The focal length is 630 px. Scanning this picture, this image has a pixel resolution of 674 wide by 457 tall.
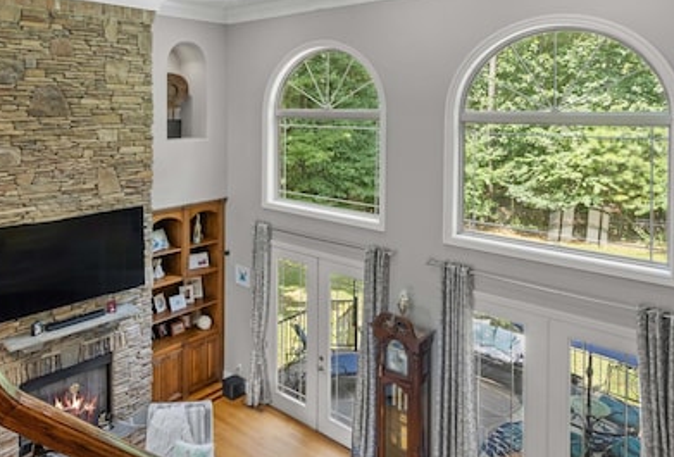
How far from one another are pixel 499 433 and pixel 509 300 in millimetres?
1192

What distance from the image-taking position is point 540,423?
5245 mm

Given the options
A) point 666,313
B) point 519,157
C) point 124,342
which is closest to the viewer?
point 666,313

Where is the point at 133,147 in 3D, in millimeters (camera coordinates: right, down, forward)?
(-2140, -850, 6470)

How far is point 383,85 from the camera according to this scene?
19.6ft

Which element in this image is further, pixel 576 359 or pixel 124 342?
pixel 124 342

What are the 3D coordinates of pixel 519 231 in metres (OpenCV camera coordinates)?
(1.52, 0.03, 5.41)

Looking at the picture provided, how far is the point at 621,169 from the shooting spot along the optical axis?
4.84 metres

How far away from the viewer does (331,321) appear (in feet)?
22.3

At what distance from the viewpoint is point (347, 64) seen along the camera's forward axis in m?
6.40

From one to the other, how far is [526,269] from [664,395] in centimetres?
129

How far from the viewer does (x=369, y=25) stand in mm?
6018

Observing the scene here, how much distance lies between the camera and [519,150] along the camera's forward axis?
5.33 meters

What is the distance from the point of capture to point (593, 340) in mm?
4908

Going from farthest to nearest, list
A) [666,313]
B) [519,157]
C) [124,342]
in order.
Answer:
[124,342], [519,157], [666,313]

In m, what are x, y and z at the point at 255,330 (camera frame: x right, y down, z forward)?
(-0.97, 1.20, 7.39)

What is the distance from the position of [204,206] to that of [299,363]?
2183mm

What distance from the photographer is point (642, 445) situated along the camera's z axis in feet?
15.4

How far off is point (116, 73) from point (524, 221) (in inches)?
164

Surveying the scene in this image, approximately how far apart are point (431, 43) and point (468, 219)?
5.16 ft

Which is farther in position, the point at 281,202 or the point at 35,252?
the point at 281,202

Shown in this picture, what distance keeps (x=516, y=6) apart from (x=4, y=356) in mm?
5316
